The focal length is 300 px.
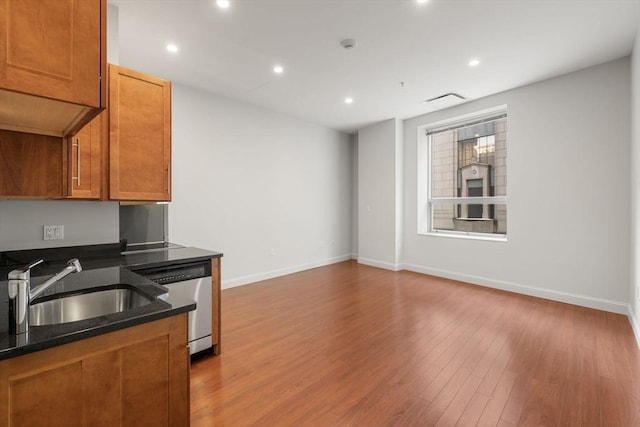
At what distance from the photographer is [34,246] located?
6.91 feet

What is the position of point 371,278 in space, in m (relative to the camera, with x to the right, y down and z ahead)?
(0.89, 1.12, 5.10)

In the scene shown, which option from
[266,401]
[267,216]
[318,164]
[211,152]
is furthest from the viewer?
[318,164]

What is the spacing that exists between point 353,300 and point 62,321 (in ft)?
10.2

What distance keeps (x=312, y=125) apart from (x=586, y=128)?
421cm

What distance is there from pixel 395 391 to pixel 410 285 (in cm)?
277

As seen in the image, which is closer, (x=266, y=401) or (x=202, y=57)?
(x=266, y=401)

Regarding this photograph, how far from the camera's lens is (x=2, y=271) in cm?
183

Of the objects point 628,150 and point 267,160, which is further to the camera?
point 267,160

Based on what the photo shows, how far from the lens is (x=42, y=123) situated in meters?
1.43

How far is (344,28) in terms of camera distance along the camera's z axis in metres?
2.81

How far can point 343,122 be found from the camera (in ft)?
19.4

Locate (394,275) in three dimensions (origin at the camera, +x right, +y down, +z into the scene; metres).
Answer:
(1.33, 1.11, 5.29)

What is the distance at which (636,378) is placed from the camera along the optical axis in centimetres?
219

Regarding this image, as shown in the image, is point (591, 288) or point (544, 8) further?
point (591, 288)

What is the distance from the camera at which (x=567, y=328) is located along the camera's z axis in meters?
3.06

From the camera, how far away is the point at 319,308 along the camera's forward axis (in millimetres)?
3676

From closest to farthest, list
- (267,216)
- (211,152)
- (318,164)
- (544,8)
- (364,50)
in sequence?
(544,8) → (364,50) → (211,152) → (267,216) → (318,164)

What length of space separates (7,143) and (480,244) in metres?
5.33

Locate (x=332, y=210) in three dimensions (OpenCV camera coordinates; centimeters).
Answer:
(27, -7, 645)

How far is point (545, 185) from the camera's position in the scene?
3971mm

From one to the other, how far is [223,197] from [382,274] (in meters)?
3.06

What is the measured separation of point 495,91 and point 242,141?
3891 mm
